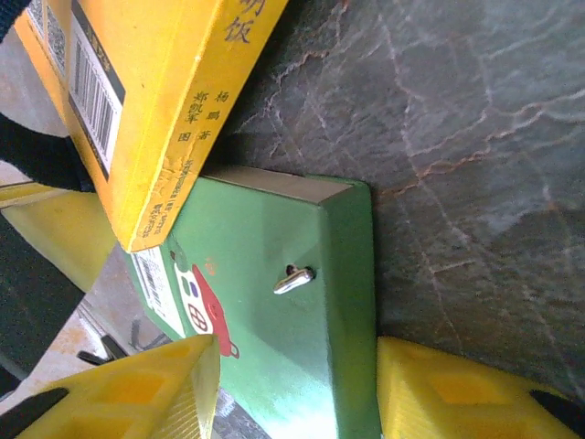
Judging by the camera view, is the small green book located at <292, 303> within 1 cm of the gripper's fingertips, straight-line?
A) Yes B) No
B
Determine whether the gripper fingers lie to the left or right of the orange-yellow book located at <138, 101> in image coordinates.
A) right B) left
A
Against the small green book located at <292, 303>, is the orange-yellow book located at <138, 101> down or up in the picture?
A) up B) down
A
